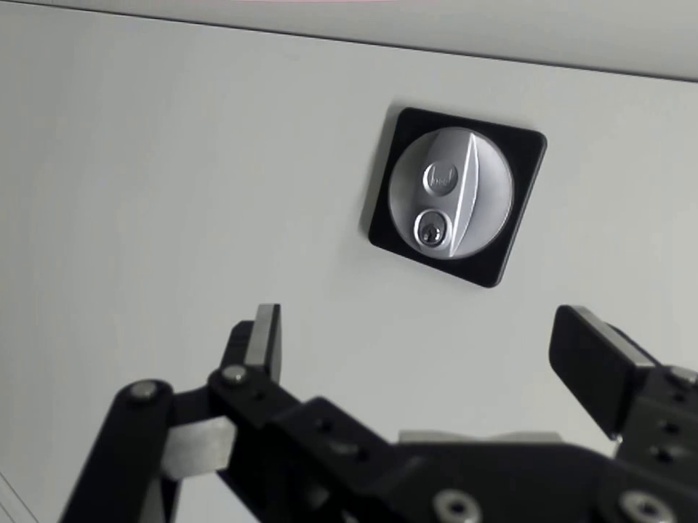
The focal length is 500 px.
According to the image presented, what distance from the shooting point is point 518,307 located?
0.291 metres

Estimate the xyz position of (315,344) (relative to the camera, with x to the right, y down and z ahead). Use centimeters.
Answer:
(-2.5, 6.1, 36.5)

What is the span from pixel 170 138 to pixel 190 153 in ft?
0.100

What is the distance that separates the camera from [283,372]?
1.252ft

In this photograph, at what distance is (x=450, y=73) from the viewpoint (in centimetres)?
30.5

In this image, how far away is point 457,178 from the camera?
0.951ft

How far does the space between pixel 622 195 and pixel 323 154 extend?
0.611 feet

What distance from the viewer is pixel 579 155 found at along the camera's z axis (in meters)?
0.273

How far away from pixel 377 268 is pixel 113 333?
0.315m

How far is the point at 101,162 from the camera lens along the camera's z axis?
49.3 centimetres

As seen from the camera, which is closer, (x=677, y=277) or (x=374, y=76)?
(x=677, y=277)

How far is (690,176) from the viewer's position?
249mm

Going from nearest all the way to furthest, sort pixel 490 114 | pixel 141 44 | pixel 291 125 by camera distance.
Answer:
pixel 490 114
pixel 291 125
pixel 141 44

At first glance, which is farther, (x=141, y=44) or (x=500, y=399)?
(x=141, y=44)

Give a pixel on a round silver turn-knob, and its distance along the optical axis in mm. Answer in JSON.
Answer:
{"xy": [450, 192], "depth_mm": 292}

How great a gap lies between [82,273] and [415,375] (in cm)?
39.0

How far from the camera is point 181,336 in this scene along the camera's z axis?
440 millimetres

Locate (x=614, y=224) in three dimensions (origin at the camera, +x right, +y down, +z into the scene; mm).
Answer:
(136, -19, 267)

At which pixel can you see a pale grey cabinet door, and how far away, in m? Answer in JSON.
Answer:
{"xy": [149, 182], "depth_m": 0.453}

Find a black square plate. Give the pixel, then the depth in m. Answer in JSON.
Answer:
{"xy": [516, 157], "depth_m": 0.284}
